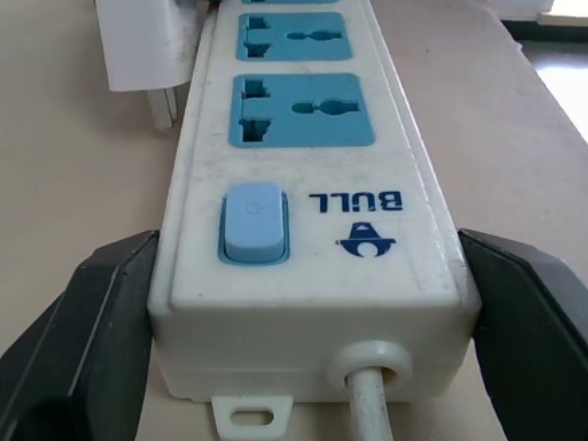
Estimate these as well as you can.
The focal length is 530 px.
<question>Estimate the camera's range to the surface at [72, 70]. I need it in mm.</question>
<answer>199</answer>
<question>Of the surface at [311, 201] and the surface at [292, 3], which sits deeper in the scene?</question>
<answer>surface at [292, 3]</answer>
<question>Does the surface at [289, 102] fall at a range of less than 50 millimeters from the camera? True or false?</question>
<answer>False.</answer>
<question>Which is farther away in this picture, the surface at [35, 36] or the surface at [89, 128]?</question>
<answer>surface at [35, 36]</answer>
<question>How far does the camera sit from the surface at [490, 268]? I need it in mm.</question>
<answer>90</answer>
